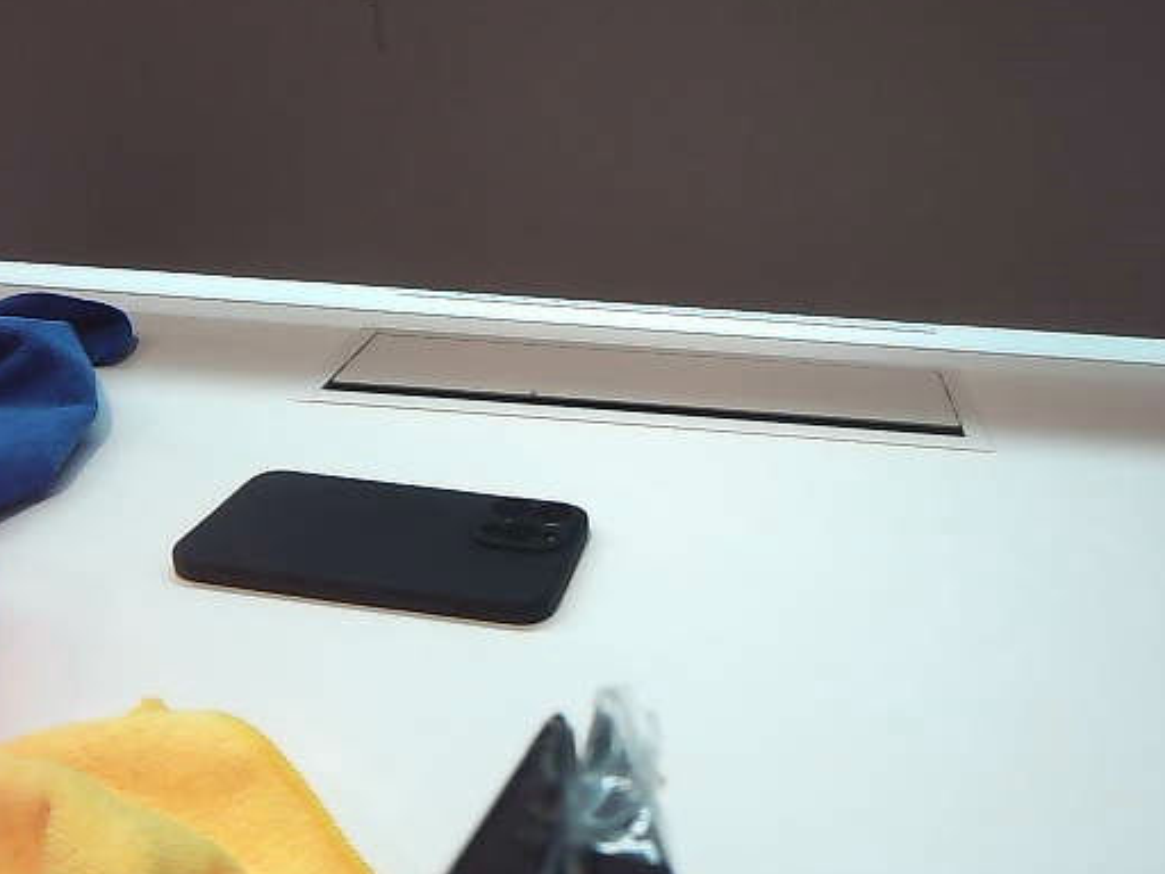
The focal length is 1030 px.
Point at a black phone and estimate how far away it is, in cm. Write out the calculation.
Position in the image: (321, 538)
Edge pixels: (199, 524), (575, 567)
Size in pixels = sqrt((575 - 199)^2 + (567 - 524)^2) = 378 px
Actual size: about 16.5 cm
Distance = focal length * actual size / size in pixels = 1030 * 16.5 / 378 = 45.0 cm
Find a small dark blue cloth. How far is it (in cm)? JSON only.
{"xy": [19, 356], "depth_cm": 52.5}
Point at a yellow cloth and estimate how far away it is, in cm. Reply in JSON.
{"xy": [23, 813], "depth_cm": 26.5}
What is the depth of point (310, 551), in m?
0.43
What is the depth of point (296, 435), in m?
0.55
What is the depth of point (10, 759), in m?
0.29
